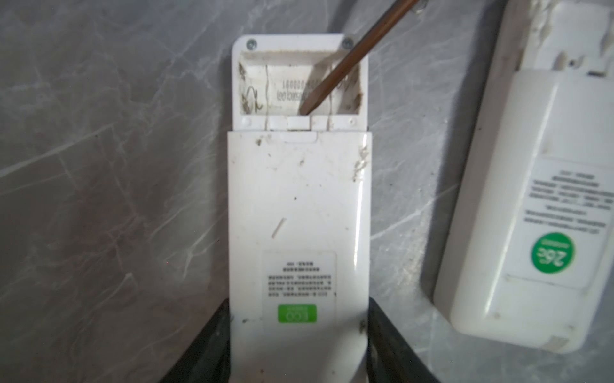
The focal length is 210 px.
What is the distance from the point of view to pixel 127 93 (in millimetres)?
100

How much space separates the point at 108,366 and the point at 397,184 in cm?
17.4

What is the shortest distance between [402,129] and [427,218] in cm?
3.9

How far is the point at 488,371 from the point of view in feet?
0.337

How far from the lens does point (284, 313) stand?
0.082 meters

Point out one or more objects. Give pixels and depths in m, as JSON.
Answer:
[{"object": "remote control", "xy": [299, 215], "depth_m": 0.080}, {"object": "screwdriver", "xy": [349, 63], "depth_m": 0.076}]

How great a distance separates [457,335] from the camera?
0.102 metres

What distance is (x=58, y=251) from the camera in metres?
0.111

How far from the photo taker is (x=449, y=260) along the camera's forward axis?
0.302 feet

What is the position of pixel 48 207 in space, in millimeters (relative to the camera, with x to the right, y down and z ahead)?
(-127, 9, 108)

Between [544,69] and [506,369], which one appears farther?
[506,369]

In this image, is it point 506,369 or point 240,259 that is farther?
point 506,369

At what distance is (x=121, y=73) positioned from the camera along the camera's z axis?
0.099 meters

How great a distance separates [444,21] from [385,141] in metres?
0.050

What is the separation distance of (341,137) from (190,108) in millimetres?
70

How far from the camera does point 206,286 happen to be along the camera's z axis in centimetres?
10.7

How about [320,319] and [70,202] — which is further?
[70,202]

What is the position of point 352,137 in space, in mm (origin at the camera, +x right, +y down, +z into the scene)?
(19, -17, 78)
